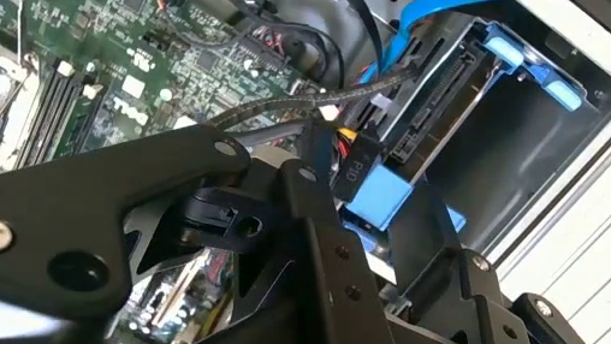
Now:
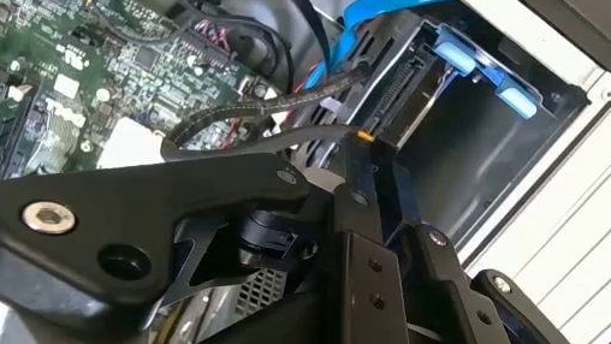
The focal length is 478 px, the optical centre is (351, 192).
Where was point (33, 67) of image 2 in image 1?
[105, 69]
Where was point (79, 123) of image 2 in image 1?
[142, 121]
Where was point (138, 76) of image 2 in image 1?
[199, 78]
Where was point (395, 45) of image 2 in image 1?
[445, 43]
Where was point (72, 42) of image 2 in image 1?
[142, 46]
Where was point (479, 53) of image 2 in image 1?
[526, 49]
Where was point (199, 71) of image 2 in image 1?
[254, 74]
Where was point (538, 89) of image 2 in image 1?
[582, 84]
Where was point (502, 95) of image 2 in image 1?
[547, 88]
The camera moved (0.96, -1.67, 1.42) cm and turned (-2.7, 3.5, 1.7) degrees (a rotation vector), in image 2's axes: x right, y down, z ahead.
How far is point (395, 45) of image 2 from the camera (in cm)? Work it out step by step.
Same point in image 1: (445, 43)
Lens distortion: small
Without the rotation = (445, 43) rotated by (2.7, -3.5, -1.7) degrees = (411, 17)
Disparity in y = 17 − 45 = -28 px
Pixels from centre = 17 − 192 = -175 px
Depth = (focal length × move down − pixels from centre × move ahead) ÷ disparity = (478 × (-1.67) − (-175) × 1.42) ÷ (-28) = (-798.26 − (-248.5)) ÷ (-28) = -549.76 ÷ (-28) = 19.6 cm
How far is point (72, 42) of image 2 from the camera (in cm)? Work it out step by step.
Same point in image 1: (142, 46)
Lens distortion: small
Without the rotation = (142, 46) rotated by (2.7, -3.5, -1.7) degrees = (98, 23)
Disparity in x = 98 − 72 = 26 px
Pixels from centre = 98 − 351 = -253 px
Depth = (focal length × move right − pixels from centre × move ahead) ÷ disparity = (478 × 0.96 − (-253) × 1.42) ÷ 26 = (458.88 − (-359.26)) ÷ 26 = 818.14 ÷ 26 = 31.5 cm
